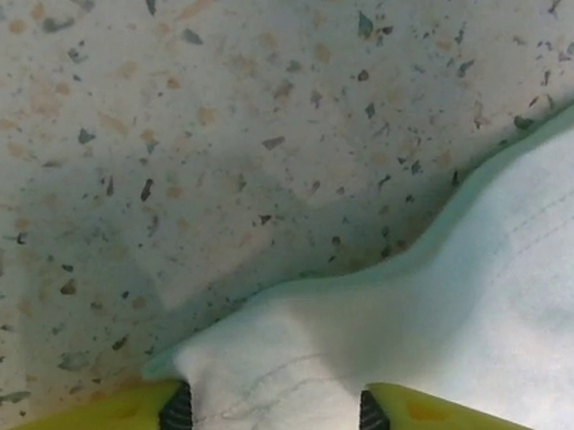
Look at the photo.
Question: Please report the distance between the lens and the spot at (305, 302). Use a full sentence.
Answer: The camera sees the spot at (305, 302) at a depth of 92 millimeters.

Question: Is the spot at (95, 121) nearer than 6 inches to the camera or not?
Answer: Yes.

